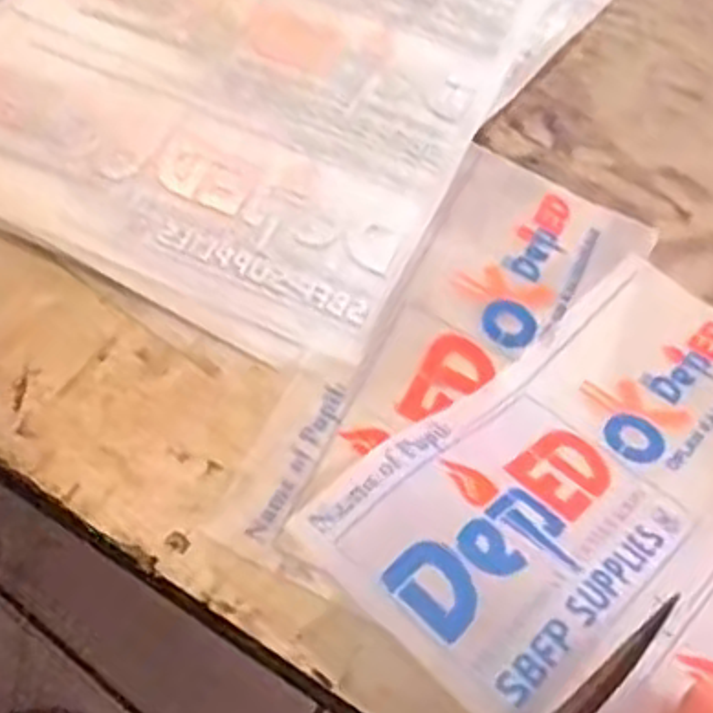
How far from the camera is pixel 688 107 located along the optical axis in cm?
55.4

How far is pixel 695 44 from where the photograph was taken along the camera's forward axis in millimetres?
575

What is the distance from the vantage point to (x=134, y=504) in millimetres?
410

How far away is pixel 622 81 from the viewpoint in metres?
0.555

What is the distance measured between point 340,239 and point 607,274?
0.127 m

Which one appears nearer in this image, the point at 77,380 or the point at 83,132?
the point at 77,380

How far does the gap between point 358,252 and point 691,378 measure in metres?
0.157

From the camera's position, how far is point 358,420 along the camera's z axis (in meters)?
0.439

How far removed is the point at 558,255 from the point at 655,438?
10.1 cm

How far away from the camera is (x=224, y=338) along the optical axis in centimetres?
45.3

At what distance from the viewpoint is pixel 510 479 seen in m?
0.404

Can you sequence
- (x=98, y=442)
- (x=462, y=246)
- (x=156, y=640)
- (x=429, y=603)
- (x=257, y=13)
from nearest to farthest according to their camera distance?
(x=429, y=603) < (x=98, y=442) < (x=462, y=246) < (x=257, y=13) < (x=156, y=640)

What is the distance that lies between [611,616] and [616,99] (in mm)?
295

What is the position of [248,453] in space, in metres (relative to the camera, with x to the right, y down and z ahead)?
(-0.045, 0.040, 0.426)

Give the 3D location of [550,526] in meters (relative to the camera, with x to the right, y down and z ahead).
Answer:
(0.071, 0.062, 0.390)

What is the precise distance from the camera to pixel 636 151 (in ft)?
1.760

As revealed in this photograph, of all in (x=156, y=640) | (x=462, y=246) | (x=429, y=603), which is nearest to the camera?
(x=429, y=603)

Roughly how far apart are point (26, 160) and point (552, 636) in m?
0.321

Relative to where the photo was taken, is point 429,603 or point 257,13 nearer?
point 429,603

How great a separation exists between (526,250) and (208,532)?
20.4 centimetres

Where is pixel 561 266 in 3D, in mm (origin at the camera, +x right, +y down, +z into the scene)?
(96, -43, 493)

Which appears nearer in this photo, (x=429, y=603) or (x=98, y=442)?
(x=429, y=603)

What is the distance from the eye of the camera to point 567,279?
488 mm
